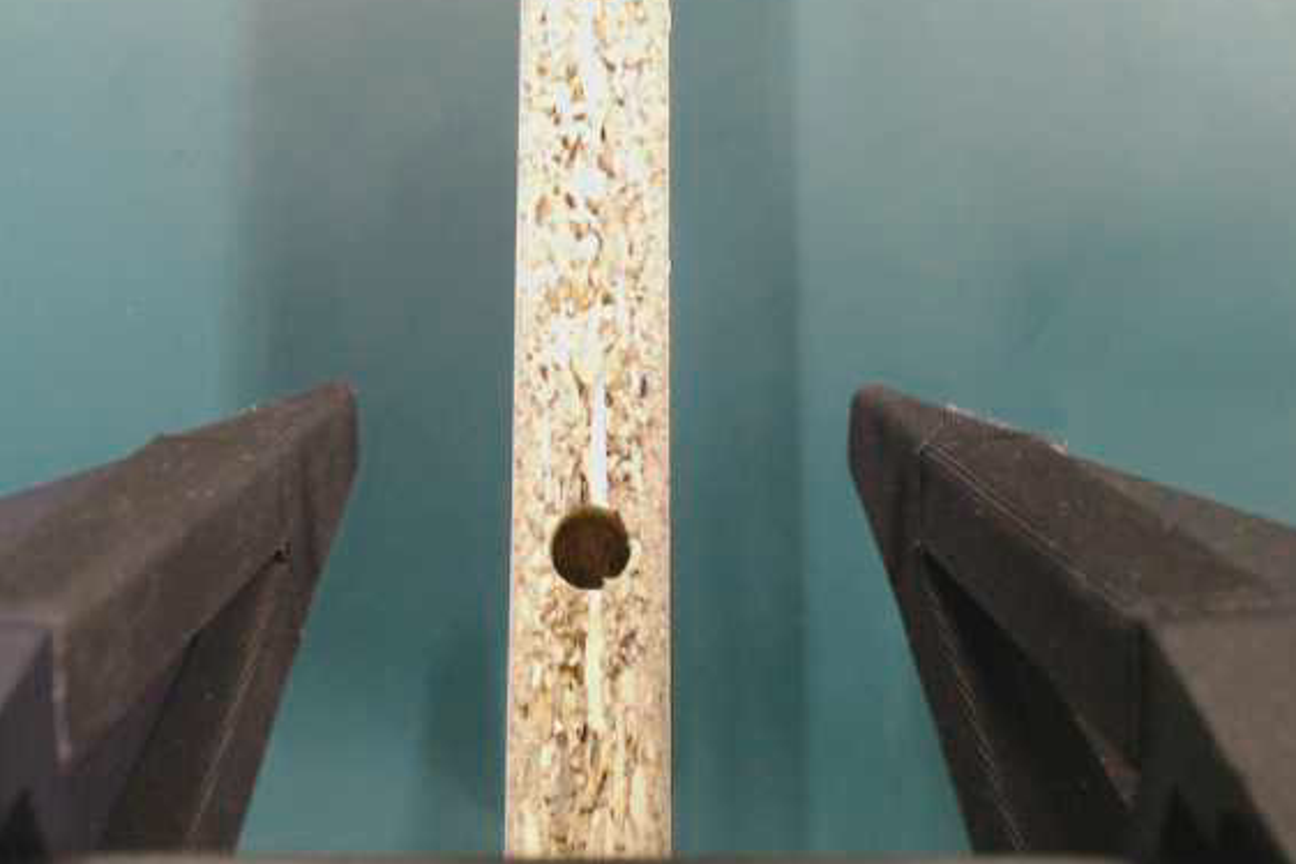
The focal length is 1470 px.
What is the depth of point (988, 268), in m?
0.200
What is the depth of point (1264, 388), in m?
0.197
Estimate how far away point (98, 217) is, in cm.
20.1
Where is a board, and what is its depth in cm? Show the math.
Position in the image: (593, 164)
Endpoints: (515, 337), (669, 337)
Size in the image = 669 - 515 = 154 px
Real size ~ 1.6 cm
Distance from the camera = focal length * real size / size in the image = 1470 * 1.6 / 154 = 15.3 cm
